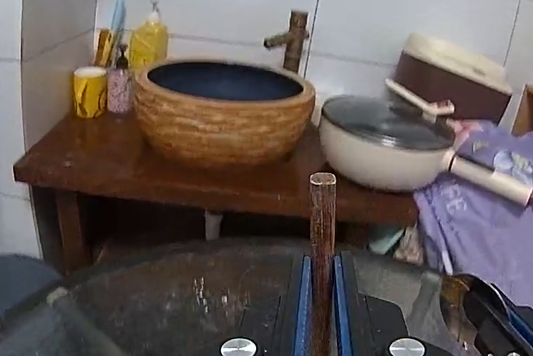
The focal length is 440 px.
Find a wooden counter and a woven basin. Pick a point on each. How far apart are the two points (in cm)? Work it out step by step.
Wooden counter: pixel (111, 164), depth ≈ 77.0 cm
Woven basin: pixel (225, 117), depth ≈ 74.6 cm
Offset across the image ≈ 25.0 cm
Depth offset = 77.0 - 74.6 = 2.4 cm
Straight-line distance = √(offset across the image² + depth offset²) = √(25.0² + 2.4²) = 25.1 cm
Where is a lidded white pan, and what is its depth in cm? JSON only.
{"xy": [383, 142], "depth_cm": 79.2}
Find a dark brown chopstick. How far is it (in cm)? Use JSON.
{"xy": [322, 243], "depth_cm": 12.2}
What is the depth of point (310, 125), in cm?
113.9
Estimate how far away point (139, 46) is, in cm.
100.1
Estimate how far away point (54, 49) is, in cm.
81.0
